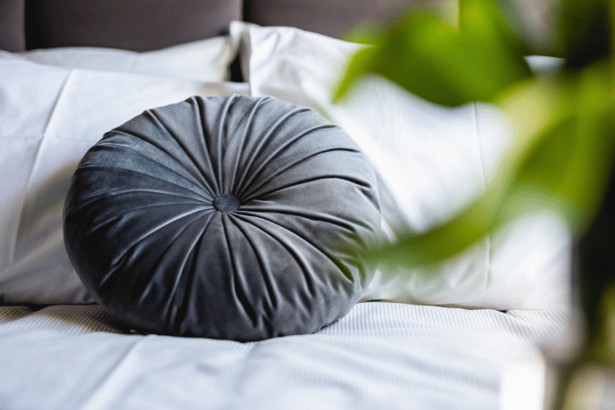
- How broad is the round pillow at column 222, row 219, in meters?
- 0.362 meters
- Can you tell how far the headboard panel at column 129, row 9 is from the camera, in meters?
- 1.243 meters
